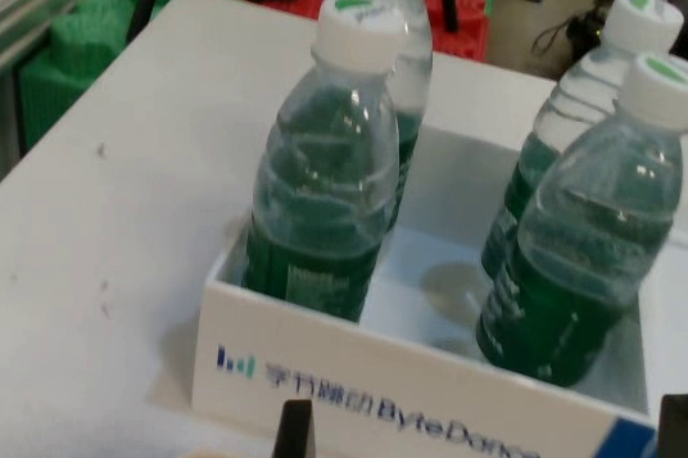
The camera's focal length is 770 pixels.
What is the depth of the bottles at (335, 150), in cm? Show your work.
Physical size ≈ 5.5 cm
Opposite edges: (269, 134), (398, 166)
Apparent size = √((398 - 269)² + (166 - 134)²) = 133 px
Depth = focal length × physical size / apparent size = 770 × 5.5 / 133 = 31.8 cm
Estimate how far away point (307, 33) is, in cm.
72.4
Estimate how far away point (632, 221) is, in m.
0.316
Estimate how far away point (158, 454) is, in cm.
35.5
